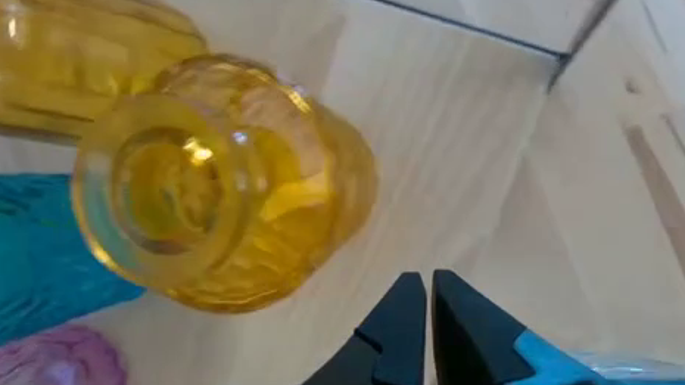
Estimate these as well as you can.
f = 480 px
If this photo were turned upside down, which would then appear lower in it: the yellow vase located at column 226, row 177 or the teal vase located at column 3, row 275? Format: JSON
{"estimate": "the yellow vase"}
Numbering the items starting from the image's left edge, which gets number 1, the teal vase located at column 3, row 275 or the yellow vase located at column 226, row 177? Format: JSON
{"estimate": "the teal vase"}
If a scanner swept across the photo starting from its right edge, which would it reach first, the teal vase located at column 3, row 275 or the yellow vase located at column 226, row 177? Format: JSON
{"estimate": "the yellow vase"}
